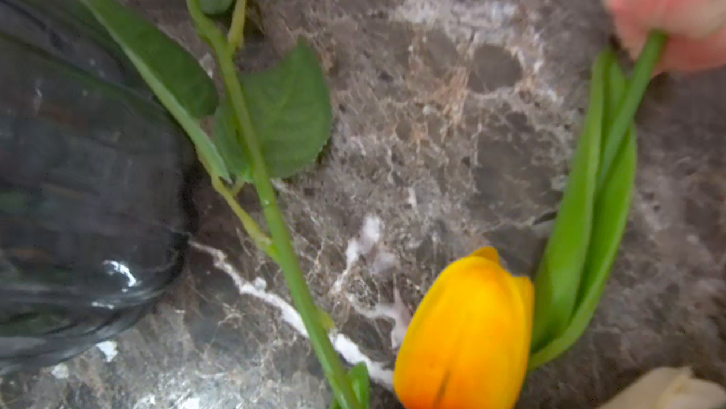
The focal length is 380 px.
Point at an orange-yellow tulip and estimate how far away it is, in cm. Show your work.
Location: (461, 364)
Endpoints: (413, 317), (526, 364)
Size in the image = √((526 − 413)² + (364 − 317)²) = 122 px
Actual size ≈ 3.0 cm
Depth = focal length × actual size / size in the image = 380 × 3.0 / 122 = 9.3 cm
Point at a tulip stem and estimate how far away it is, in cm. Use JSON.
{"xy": [655, 43], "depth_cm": 10.4}
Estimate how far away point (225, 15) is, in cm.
13.9
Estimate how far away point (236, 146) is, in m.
0.121
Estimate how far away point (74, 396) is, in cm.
13.9
